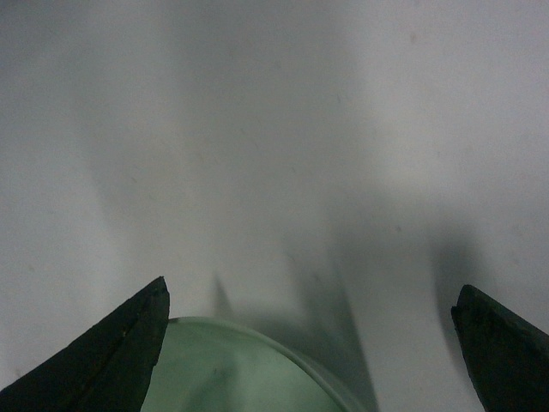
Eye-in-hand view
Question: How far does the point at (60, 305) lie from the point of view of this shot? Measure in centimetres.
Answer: 18.1

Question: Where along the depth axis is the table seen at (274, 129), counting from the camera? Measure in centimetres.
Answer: 13.9

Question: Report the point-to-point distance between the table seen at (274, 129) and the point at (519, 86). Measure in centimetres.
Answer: 8.3

